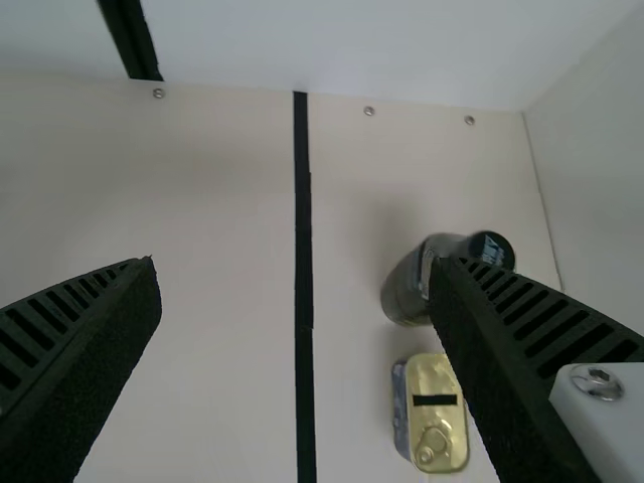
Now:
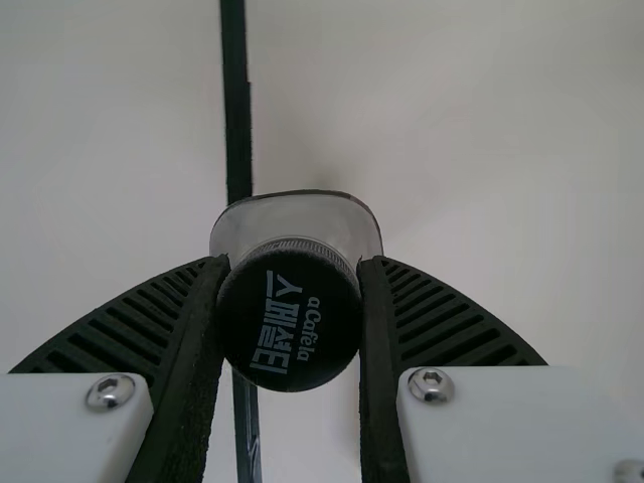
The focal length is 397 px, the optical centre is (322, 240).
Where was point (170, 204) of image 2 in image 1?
[256, 241]
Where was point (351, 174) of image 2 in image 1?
[373, 228]
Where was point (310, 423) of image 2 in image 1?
[353, 402]
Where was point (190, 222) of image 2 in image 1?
[269, 253]
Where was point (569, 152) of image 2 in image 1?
[495, 223]
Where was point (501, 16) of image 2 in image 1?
[448, 151]
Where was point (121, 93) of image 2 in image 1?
[229, 172]
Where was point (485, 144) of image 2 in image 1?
[449, 216]
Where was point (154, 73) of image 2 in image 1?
[251, 163]
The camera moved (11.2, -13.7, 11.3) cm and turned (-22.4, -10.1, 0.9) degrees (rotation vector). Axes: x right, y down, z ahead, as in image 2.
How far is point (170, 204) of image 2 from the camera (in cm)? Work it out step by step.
In image 1: (256, 241)
Lens distortion: small
Corrected for the turn = (256, 241) rotated by (22.4, 10.1, -0.9) degrees = (324, 79)
Shift in x = 324 - 170 = 154 px
Pixels from centre = 324 - 322 = 2 px
Depth = (focal length · move right - pixels from centre · move ahead) / shift = (397 · 11.2 - 2 · 11.3) / 154 = (4446.4 - 22.6) / 154 = 4423.8 / 154 = 28.7 cm
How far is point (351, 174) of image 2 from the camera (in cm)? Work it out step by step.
In image 1: (373, 228)
Lens distortion: small
Corrected for the turn = (373, 228) rotated by (22.4, 10.1, -0.9) degrees = (455, 56)
Shift in y = 56 - 174 = -118 px
Pixels from centre = 56 - 240 = -184 px
Depth = (focal length · move down - pixels from centre · move ahead) / shift = (397 · (-13.7) - (-184) · 11.3) / (-118) = (-5438.9 - (-2079.2)) / (-118) = -3359.7 / (-118) = 28.5 cm
